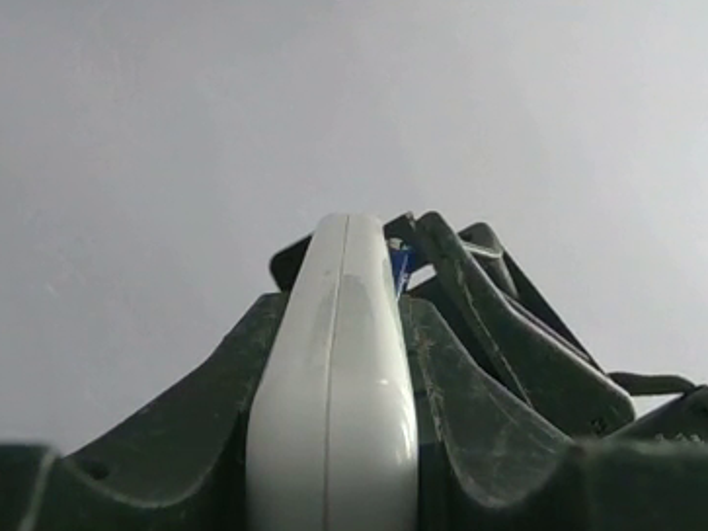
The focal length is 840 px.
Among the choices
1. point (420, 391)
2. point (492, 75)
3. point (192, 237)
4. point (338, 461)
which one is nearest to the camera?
point (338, 461)

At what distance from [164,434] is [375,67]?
31.14 inches

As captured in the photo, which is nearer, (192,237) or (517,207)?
(192,237)

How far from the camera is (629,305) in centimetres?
89.8

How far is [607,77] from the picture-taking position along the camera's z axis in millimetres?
890

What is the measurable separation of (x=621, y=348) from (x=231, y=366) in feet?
2.780

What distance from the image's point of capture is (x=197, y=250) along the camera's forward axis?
2.676 feet

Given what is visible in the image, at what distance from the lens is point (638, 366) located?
90.1cm

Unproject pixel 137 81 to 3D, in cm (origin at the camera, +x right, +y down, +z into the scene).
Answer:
(-20.9, -17.8, 80.2)

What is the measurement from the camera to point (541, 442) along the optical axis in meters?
0.084

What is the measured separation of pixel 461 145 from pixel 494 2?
15.5 centimetres

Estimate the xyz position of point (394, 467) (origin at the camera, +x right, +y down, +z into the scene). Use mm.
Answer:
(4, 18, 79)

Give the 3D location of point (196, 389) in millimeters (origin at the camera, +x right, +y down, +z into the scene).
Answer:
(-18, 14, 99)

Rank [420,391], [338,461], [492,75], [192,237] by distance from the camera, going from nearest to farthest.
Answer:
[338,461] < [420,391] < [192,237] < [492,75]

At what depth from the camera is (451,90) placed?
86.0 centimetres

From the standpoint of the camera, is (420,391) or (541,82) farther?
(541,82)

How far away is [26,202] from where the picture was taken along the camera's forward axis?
0.785 m

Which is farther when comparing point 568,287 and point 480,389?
point 568,287

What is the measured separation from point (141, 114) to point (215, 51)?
3.73 inches

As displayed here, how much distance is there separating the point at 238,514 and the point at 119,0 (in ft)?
2.611

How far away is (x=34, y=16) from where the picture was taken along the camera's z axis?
2.573 feet

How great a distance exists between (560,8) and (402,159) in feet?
0.782

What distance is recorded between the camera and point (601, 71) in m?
0.889
